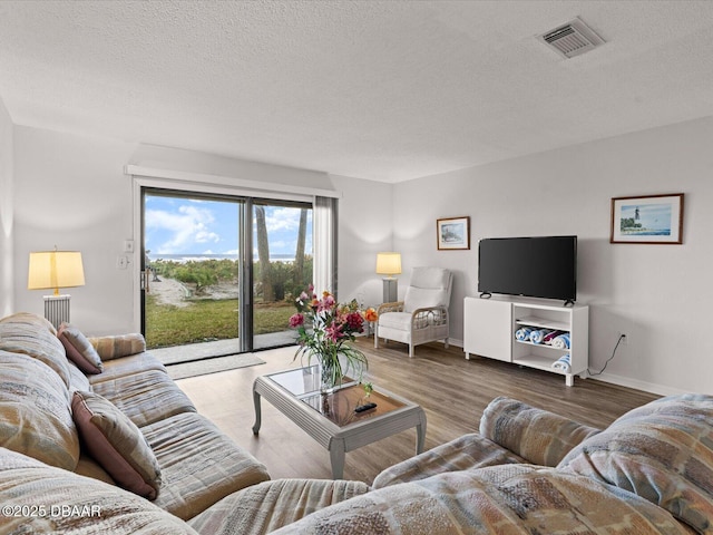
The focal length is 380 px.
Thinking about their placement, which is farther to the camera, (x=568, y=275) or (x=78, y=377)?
(x=568, y=275)

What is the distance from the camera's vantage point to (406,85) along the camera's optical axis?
8.61 ft

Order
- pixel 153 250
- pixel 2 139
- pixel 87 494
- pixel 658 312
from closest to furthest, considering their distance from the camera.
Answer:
1. pixel 87 494
2. pixel 2 139
3. pixel 658 312
4. pixel 153 250

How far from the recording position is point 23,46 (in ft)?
7.04

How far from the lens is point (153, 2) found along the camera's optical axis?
1.78 m

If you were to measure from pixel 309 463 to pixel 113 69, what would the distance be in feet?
9.14

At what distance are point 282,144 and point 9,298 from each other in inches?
112

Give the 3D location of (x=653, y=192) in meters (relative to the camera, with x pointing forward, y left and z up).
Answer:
(3.57, -2.81, 0.71)

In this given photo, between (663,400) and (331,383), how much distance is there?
1817 mm

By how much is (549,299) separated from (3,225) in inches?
204

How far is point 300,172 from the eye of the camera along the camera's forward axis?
5.24 meters

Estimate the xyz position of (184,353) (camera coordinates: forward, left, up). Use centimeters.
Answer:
(454, 207, -104)

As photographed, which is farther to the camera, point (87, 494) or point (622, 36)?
point (622, 36)

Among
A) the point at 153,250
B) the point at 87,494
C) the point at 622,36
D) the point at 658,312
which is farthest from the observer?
the point at 153,250

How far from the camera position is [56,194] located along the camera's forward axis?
12.0 feet

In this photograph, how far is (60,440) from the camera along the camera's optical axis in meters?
1.15

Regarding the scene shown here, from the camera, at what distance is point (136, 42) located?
2.10m

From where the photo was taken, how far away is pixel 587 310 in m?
3.96

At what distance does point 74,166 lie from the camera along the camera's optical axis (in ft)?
12.3

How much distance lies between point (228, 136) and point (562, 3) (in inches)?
118

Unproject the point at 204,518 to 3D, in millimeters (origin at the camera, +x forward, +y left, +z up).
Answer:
(1209, 488, -805)

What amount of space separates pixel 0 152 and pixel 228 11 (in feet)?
7.71

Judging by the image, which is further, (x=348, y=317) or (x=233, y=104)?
(x=233, y=104)
